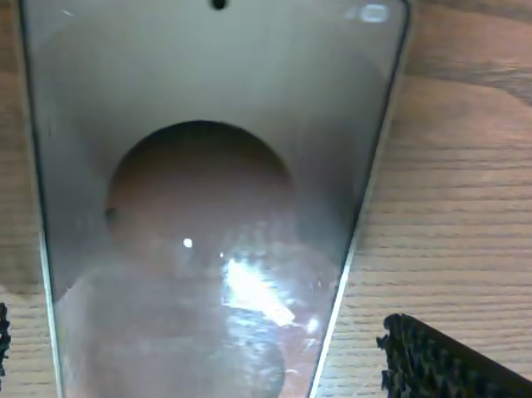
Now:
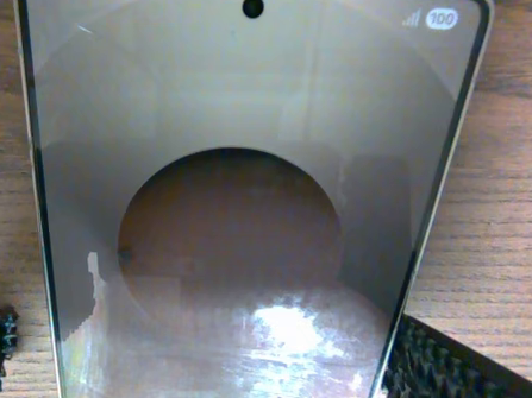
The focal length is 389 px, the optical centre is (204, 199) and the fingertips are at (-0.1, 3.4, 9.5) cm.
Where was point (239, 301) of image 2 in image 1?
[211, 255]
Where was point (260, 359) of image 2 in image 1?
[230, 307]
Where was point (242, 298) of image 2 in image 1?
[213, 253]
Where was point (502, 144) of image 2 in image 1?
[431, 120]
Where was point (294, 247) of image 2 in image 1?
[258, 208]
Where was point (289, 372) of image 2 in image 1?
[255, 318]
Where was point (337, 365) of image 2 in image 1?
[295, 311]
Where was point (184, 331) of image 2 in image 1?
[164, 284]
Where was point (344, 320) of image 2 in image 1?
[300, 271]
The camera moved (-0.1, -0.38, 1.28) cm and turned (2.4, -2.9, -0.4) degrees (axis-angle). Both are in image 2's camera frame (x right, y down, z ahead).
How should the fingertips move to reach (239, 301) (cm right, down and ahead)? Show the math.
Match in image 1: (211, 255)
Lens distortion: small
Corrected for the turn = (211, 255) rotated by (-2.4, 2.9, 0.4) degrees = (230, 272)
Shift in y = 272 - 301 = -29 px
Pixels from centre = 272 - 199 = 73 px
Depth = (focal length · move down - pixels from centre · move ahead) / shift = (389 · (-0.38) - 73 · 1.28) / (-29) = (-147.82 - 93.44) / (-29) = -241.26 / (-29) = 8.3 cm
Right of the camera = (x - centre x) · depth / focal length = (239 - 204) · 8.3 / 389 = 0.7 cm
Down from the camera = (y - centre y) · depth / focal length = (301 - 199) · 8.3 / 389 = 2.2 cm
From the fingertips = (right, down, depth) - fingertips = (0.7, 2.2, 8.3) - (-0.1, 3.4, 9.5) = (0.8, -1.2, -1.2) cm
Between the fingers? maybe
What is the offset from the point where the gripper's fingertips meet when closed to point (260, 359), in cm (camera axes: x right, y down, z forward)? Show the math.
Match in image 1: (230, 307)
Lens distortion: small
Corrected for the turn = (230, 307) rotated by (-2.4, 2.9, 0.4) degrees = (249, 326)
Shift in y = 326 - 359 = -33 px
Pixels from centre = 326 - 199 = 127 px
Depth = (focal length · move down - pixels from centre · move ahead) / shift = (389 · (-0.38) - 127 · 1.28) / (-33) = (-147.82 - 162.56) / (-33) = -310.38 / (-33) = 9.4 cm
Right of the camera = (x - centre x) · depth / focal length = (260 - 204) · 9.4 / 389 = 1.4 cm
Down from the camera = (y - centre y) · depth / focal length = (359 - 199) · 9.4 / 389 = 3.9 cm
From the fingertips = (right, down, depth) - fingertips = (1.4, 3.9, 9.4) - (-0.1, 3.4, 9.5) = (1.5, 0.5, -0.1) cm
Between the fingers? yes
